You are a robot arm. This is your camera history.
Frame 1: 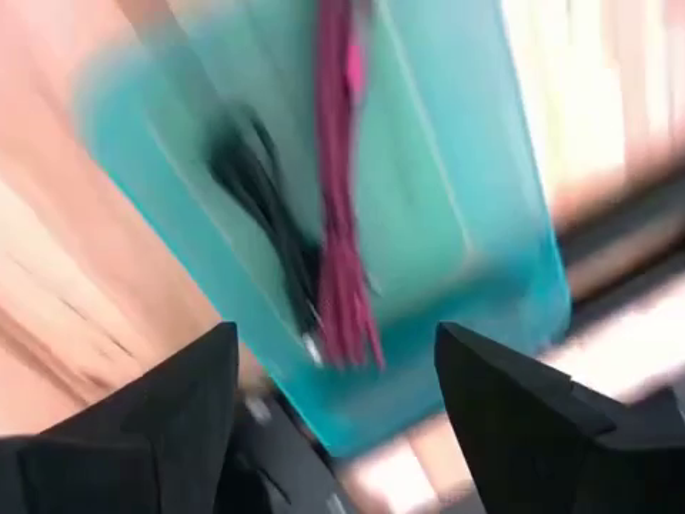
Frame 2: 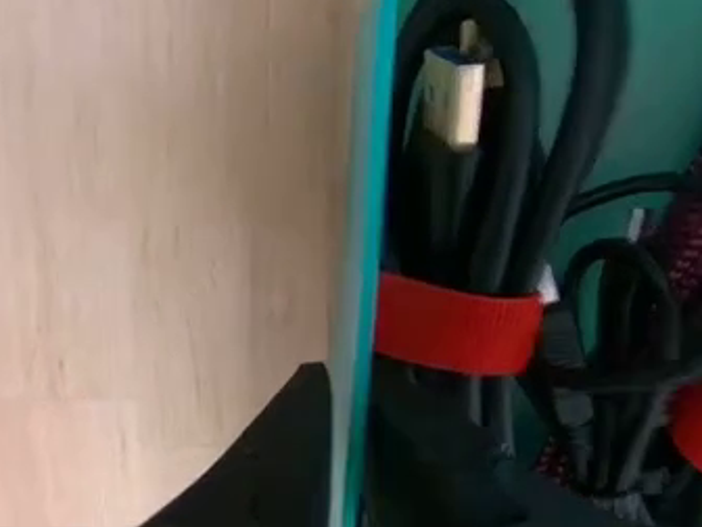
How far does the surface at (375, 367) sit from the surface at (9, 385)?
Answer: about 9.8 centimetres
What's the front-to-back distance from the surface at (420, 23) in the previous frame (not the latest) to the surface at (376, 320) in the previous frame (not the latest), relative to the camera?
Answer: about 5.8 centimetres
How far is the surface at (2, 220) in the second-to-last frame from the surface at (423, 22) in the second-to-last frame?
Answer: about 19.9 centimetres
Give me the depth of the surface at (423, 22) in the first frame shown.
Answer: about 20.7 centimetres
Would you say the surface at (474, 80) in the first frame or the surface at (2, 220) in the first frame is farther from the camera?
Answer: the surface at (474, 80) in the first frame
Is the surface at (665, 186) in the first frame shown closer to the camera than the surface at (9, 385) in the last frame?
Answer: no
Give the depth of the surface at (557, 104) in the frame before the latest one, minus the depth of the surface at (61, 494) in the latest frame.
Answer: 8.3 centimetres
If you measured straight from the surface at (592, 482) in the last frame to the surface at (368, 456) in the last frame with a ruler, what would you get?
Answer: about 5.3 centimetres
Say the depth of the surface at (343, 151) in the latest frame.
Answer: about 14.2 centimetres
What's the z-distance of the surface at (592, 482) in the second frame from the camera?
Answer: about 12.8 centimetres
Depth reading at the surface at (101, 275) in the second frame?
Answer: about 14.5 centimetres
